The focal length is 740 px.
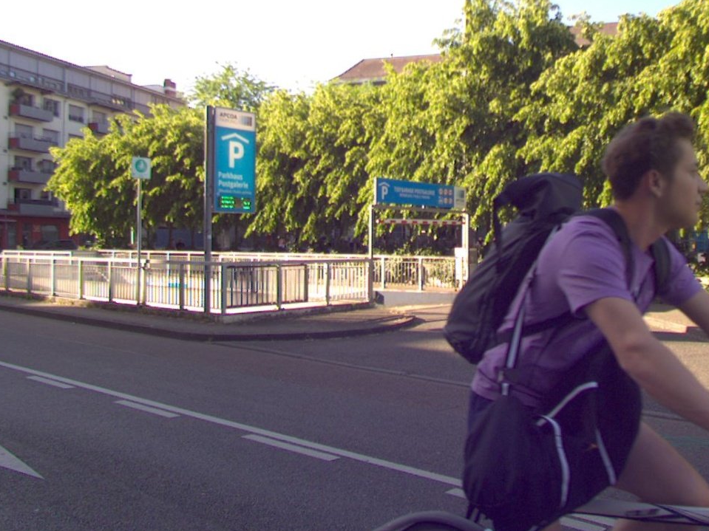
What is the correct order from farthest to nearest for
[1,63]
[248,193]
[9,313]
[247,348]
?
[1,63] → [9,313] → [248,193] → [247,348]

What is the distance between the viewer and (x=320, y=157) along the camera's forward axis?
28.5 meters

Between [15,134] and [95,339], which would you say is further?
[15,134]

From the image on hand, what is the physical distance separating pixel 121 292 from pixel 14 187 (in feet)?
187

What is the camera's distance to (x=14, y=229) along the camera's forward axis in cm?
6699

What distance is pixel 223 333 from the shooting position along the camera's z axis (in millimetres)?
12601

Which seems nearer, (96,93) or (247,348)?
(247,348)

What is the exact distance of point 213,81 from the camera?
57.0 meters

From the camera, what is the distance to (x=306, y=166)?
28308 millimetres

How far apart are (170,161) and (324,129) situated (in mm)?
9019

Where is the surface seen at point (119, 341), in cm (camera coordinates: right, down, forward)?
(-379, 119, 1229)

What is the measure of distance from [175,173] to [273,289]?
21.2m

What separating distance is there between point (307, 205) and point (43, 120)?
48.3 metres

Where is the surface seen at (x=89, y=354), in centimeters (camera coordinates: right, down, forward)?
(-375, 121, 1080)

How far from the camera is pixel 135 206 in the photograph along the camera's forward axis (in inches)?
1306

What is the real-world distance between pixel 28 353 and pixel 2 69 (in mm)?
62331

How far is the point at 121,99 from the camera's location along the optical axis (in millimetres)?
79890

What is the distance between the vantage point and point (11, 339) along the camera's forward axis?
12.5 m

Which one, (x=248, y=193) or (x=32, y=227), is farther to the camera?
(x=32, y=227)

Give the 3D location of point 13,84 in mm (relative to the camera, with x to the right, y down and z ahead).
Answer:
(-29388, -15289, 64846)

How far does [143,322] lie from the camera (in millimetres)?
14181

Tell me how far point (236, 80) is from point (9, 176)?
23991 millimetres

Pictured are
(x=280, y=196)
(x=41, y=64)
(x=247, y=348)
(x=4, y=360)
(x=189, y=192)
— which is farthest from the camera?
(x=41, y=64)
